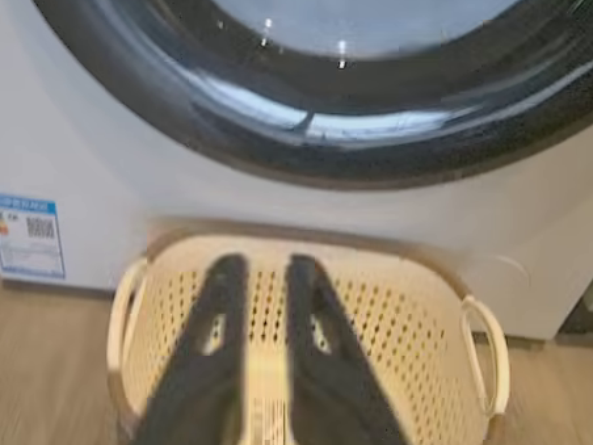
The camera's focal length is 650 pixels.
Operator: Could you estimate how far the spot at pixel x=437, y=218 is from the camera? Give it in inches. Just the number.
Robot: 23.5
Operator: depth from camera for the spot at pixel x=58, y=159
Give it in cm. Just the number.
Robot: 56.2
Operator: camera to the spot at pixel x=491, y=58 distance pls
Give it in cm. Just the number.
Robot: 45.9
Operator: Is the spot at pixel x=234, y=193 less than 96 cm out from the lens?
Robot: Yep
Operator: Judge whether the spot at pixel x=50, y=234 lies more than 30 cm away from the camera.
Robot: Yep
